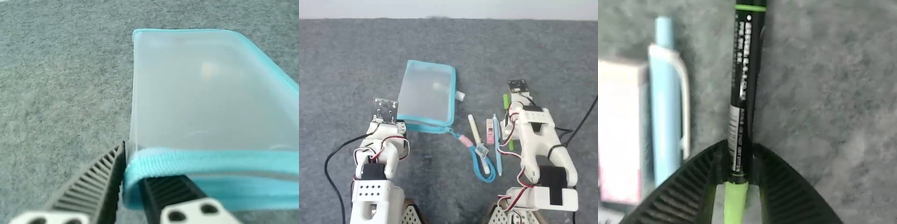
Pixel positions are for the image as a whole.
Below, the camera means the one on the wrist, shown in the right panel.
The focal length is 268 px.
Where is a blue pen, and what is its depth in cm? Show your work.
Location: (667, 102)
Edge pixels: (651, 101), (689, 100)
Span in pixels = √((689 − 651)² + (101 − 100)²) = 38 px
True span ≈ 1.4 cm
Distance from the camera = focal length × true span / span in pixels = 268 × 1.4 / 38 = 9.9 cm
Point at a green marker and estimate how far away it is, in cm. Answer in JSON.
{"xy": [748, 72], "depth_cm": 9.8}
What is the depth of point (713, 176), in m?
0.105
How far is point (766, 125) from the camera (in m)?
0.116
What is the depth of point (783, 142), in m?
0.119
